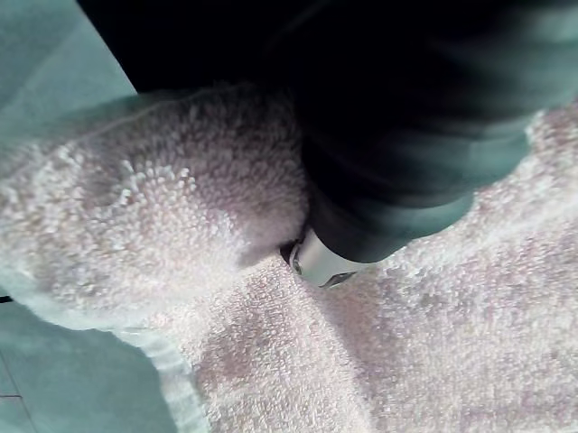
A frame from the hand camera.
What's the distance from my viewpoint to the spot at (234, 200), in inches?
approx. 3.7 in

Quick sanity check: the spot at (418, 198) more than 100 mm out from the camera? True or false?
false

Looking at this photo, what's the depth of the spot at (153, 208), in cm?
approx. 9.2 cm

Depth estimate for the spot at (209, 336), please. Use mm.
approx. 128 mm

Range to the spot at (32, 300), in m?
approx. 0.100 m

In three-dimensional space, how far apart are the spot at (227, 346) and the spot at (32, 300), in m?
approx. 0.077 m

